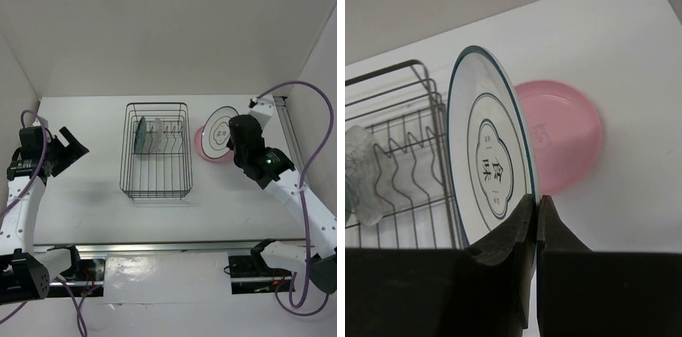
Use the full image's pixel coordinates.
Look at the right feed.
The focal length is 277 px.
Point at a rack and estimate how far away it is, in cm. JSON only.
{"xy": [402, 183], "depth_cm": 47.2}
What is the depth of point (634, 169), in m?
0.43
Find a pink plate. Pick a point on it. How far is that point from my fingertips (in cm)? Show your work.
Where the fingertips would meet: pixel (537, 202), depth ≈ 14.9 cm
Pink plate: pixel (563, 133), depth ≈ 45.6 cm
Forward = object depth - fingertip depth = 45.6 - 14.9 = 30.7 cm
Right of the fingertips ≈ 3.1 cm
Down from the fingertips ≈ -7.3 cm
Distance = √(forward² + right² + down²) = √(30.7² + 3.1² + (-7.3)²) = 31.7 cm
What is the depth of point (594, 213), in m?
0.41
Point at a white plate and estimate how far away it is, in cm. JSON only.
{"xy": [489, 151], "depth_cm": 19.7}
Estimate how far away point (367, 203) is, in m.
0.38
